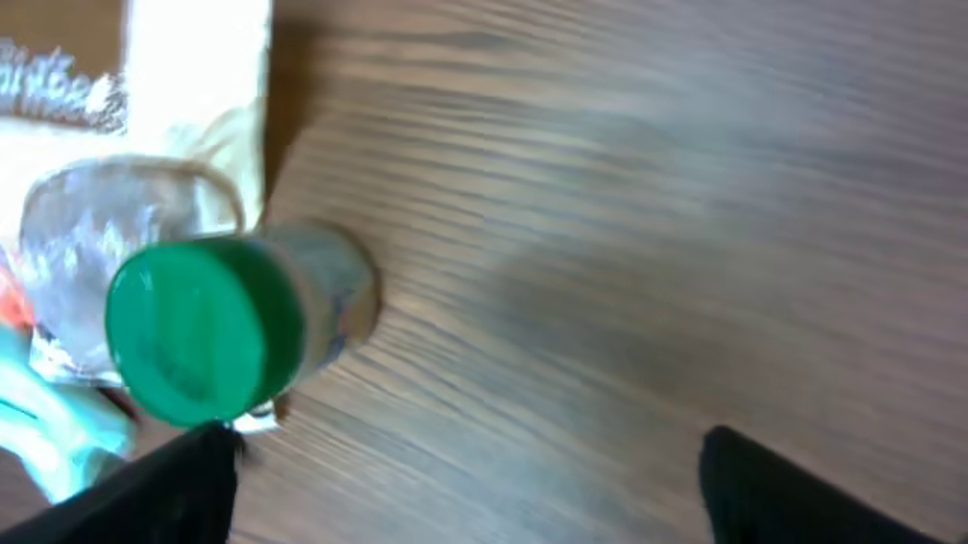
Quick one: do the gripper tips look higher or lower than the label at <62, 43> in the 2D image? Lower
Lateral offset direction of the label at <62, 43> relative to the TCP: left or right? Left
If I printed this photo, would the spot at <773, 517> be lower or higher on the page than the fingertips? Lower
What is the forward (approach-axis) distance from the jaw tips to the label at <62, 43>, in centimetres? 12.1 centimetres
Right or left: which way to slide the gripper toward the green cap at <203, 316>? Left
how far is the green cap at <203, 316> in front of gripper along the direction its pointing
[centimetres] 6.6 centimetres
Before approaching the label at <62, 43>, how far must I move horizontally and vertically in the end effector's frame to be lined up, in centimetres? 15.2 centimetres to the left / 7.3 centimetres up
